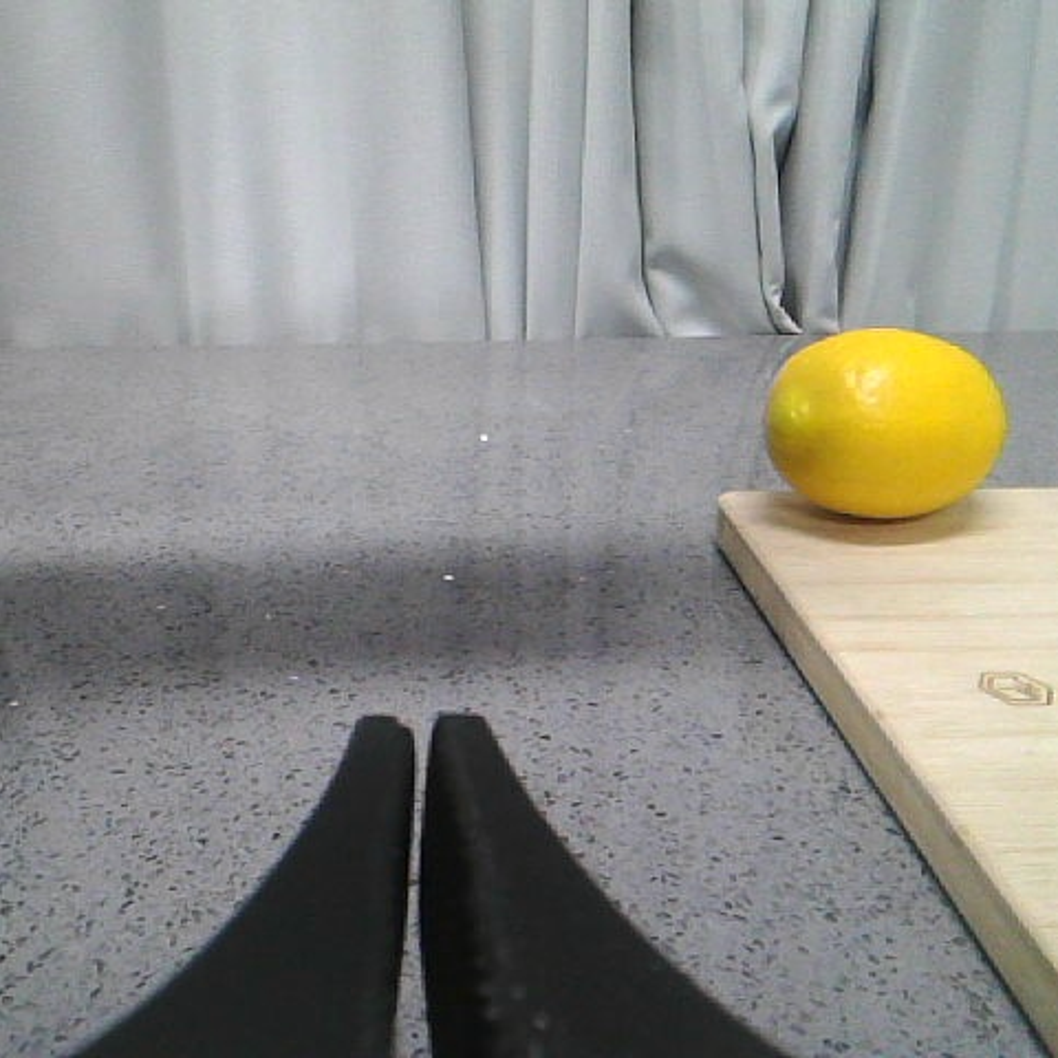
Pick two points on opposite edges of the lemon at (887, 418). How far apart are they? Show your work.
Real size: about 6.3 cm
Edges: (887, 329), (887, 519)
Apparent size = 519 - 329 = 190 px
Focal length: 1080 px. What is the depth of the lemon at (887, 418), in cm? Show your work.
Depth = focal length * real size / apparent size = 1080 * 6.3 / 190 = 35.8 cm
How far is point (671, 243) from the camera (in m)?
0.705
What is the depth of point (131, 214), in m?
0.693
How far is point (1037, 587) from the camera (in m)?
0.332
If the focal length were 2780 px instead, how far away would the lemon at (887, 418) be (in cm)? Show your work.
Depth = focal length * real size / apparent size = 2780 * 6.3 / 190 = 92.2 cm
